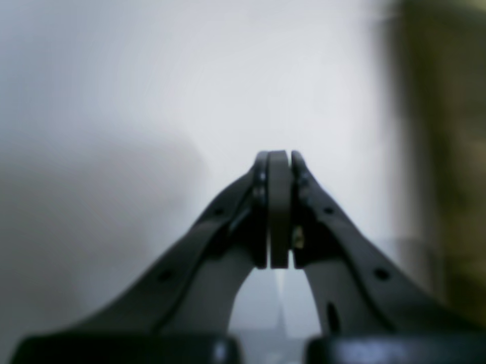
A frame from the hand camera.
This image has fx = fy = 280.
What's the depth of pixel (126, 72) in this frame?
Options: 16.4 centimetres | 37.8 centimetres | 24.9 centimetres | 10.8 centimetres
16.4 centimetres
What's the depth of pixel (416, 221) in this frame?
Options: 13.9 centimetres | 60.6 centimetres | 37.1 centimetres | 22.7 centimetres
13.9 centimetres
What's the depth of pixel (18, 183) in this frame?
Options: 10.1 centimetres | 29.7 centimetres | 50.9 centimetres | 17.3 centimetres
17.3 centimetres
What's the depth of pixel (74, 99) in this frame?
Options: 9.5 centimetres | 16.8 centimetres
16.8 centimetres
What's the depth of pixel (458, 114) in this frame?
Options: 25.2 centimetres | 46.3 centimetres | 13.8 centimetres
13.8 centimetres
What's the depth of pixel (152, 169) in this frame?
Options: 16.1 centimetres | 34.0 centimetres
16.1 centimetres
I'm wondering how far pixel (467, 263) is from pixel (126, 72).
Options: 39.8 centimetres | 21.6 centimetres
21.6 centimetres
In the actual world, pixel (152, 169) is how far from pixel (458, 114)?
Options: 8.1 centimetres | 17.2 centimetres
17.2 centimetres
